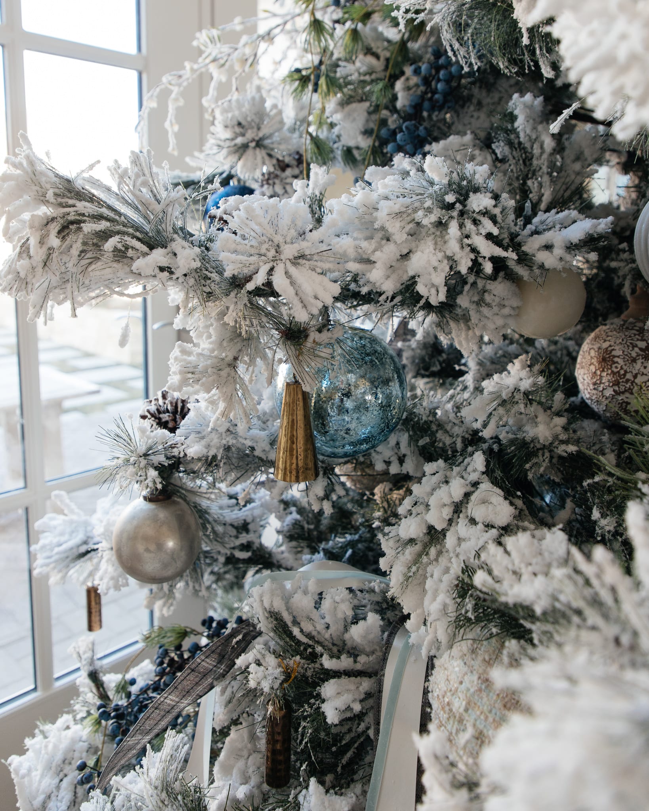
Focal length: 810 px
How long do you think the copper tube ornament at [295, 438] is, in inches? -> 3.3 in.
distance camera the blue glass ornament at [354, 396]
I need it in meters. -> 0.702 m.
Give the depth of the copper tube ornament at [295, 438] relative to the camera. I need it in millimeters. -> 682 mm.
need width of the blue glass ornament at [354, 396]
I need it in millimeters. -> 116 mm.
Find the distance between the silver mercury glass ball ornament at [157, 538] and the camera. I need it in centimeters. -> 77.0 cm.
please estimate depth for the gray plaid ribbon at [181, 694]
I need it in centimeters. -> 74.6 cm.
